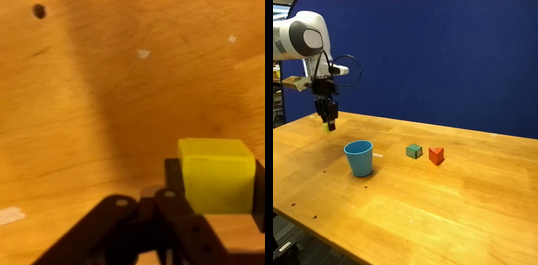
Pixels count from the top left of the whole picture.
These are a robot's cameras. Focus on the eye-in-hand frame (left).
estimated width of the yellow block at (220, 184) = 1.4 in.
